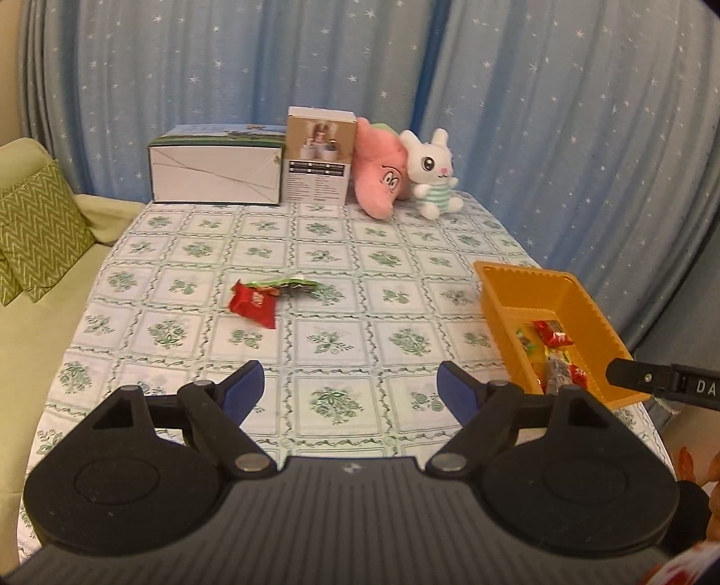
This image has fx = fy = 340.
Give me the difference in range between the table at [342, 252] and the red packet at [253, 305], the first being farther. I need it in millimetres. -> 158 millimetres
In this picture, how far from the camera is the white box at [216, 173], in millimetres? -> 578 millimetres
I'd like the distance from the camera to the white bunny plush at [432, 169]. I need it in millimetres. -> 631 millimetres
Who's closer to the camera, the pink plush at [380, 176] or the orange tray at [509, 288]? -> the orange tray
